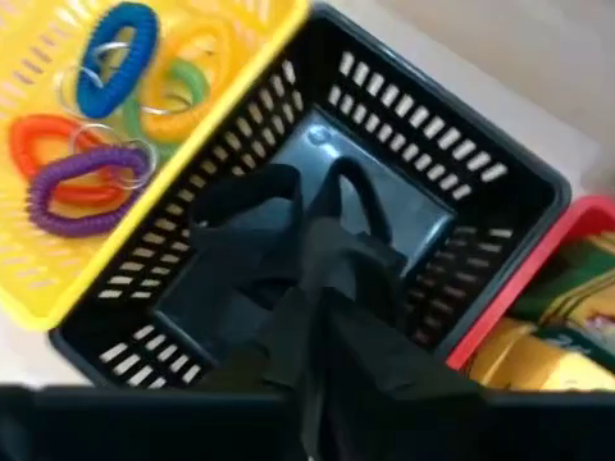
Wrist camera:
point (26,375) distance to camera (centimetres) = 19.2
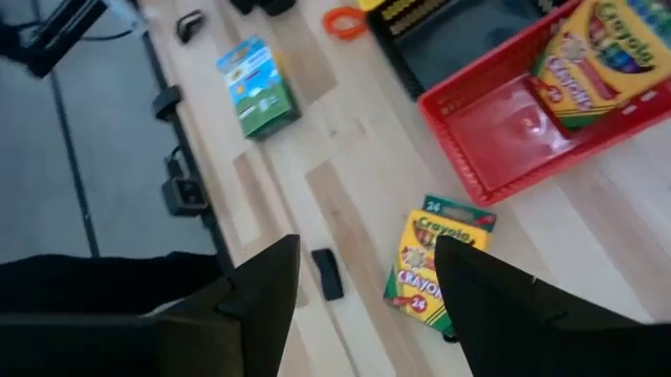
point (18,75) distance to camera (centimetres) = 232.0
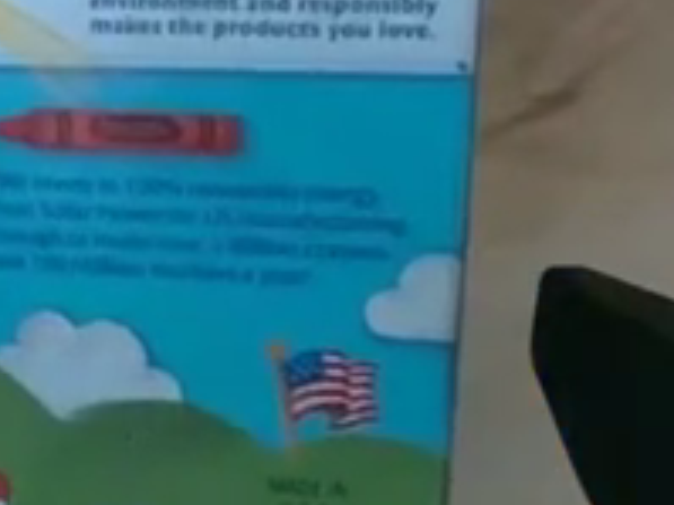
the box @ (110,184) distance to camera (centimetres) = 9.3
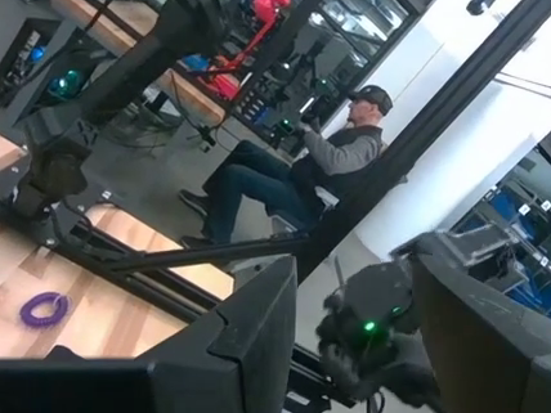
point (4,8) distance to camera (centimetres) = 338.8
